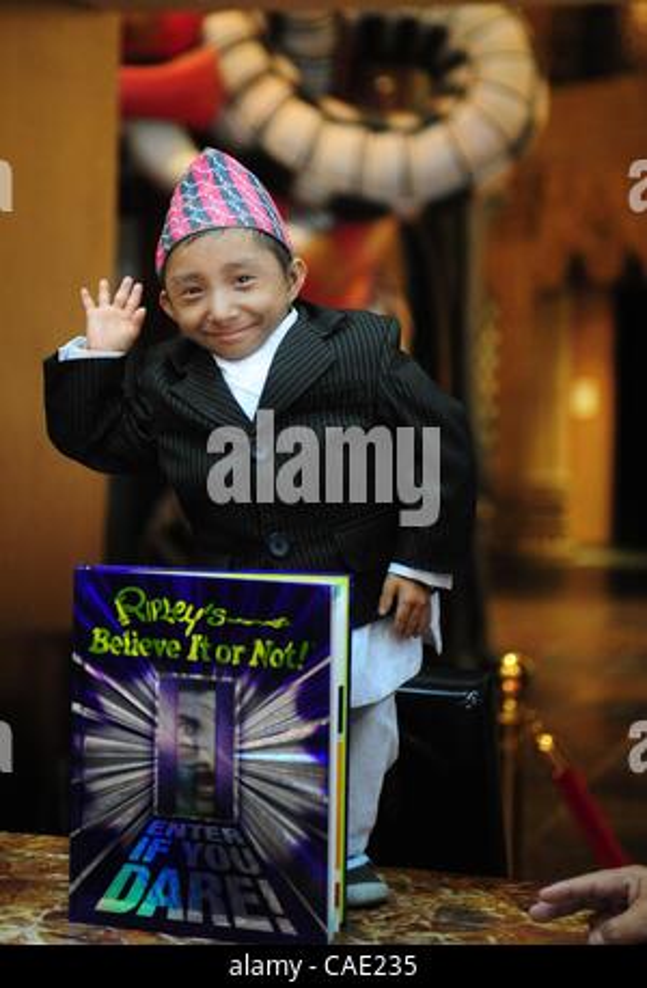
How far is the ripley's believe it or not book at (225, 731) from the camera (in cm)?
201.8
